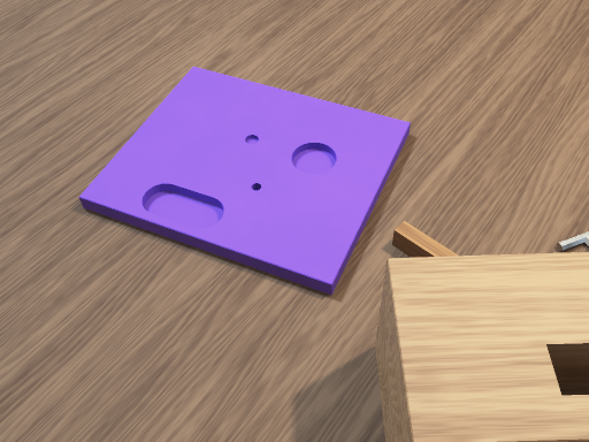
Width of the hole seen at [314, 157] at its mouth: 0.028 meters
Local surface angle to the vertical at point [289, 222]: 90°
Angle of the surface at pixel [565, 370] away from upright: 0°
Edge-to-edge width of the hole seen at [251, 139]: 0.009 meters
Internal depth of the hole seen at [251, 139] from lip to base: 0.003 meters
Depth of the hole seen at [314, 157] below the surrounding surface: 0.006 meters
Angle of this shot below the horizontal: 50°
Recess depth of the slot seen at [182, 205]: 0.007 meters
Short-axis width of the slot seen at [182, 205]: 0.025 meters
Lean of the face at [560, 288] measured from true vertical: 90°
